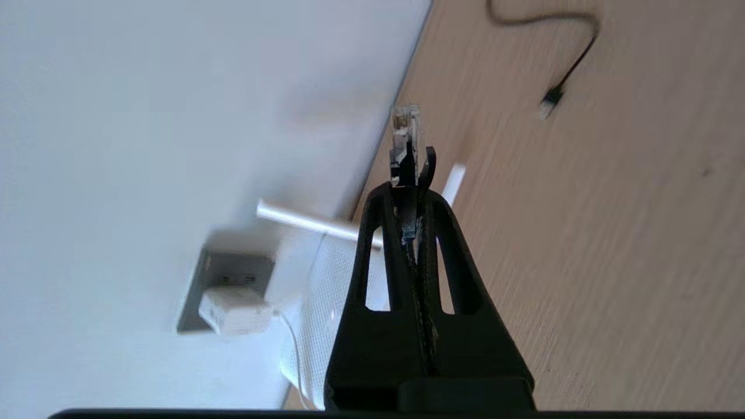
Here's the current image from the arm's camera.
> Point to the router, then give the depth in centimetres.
(325,291), 47 centimeters
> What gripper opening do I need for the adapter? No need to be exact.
Approximately 5 centimeters.
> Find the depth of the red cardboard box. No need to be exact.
Can't see any red cardboard box.
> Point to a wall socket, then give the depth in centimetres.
(205,274), 38 centimeters
